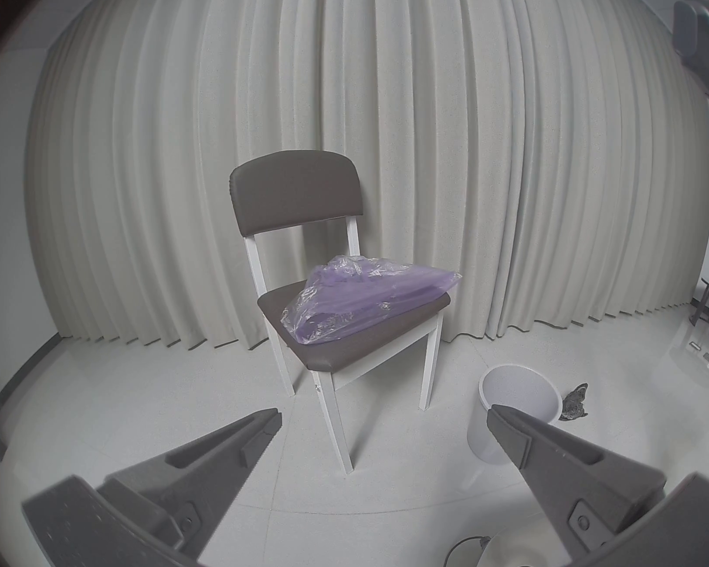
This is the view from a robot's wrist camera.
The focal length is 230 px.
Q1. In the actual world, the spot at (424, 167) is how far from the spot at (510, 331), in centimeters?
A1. 94.7 cm

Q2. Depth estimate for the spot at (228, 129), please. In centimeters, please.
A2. About 74.7 cm.

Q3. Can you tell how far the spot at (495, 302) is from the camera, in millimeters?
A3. I'd say 914 mm.

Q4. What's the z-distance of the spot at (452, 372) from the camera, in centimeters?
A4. About 83.4 cm.

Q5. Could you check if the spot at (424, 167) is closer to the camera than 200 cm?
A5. Yes.

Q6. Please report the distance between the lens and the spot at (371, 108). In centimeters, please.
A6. The depth is 71.6 cm.

